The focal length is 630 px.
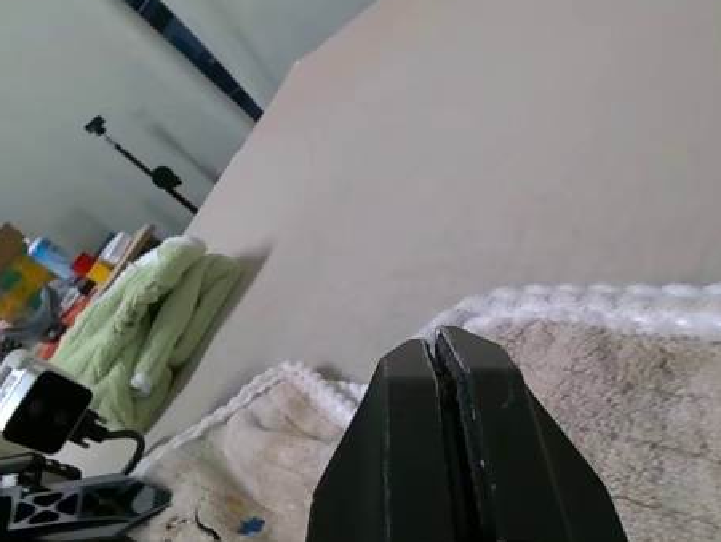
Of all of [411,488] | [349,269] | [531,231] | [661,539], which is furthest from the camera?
[349,269]

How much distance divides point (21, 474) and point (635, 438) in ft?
0.940

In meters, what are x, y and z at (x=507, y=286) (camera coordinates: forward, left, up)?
(0.239, -0.056, -0.006)

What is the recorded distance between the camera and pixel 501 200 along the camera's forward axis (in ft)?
0.927

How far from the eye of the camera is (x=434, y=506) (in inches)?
2.35

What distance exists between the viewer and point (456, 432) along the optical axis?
7.2 cm

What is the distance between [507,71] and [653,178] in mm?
169

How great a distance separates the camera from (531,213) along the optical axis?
25.9cm

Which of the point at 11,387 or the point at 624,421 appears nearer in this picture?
the point at 624,421

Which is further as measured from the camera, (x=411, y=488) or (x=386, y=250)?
(x=386, y=250)

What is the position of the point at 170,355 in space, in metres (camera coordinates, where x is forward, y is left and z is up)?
(0.462, 0.139, -0.062)

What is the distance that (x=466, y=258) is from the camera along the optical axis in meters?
0.276

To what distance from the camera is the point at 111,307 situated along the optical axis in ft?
1.661

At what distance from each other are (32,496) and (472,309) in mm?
224

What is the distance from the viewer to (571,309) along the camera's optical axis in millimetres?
198

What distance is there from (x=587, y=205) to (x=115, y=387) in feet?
1.118

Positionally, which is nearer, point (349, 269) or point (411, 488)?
point (411, 488)

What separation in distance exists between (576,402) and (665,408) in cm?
2.6

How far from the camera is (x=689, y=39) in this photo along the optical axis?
25.0 centimetres

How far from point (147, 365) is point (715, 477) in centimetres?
38.8

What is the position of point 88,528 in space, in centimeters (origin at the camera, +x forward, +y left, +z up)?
(28.0, 12.3, -11.6)

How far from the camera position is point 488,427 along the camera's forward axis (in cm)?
6.8

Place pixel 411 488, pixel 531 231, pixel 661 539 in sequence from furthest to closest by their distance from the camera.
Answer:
pixel 531 231
pixel 661 539
pixel 411 488
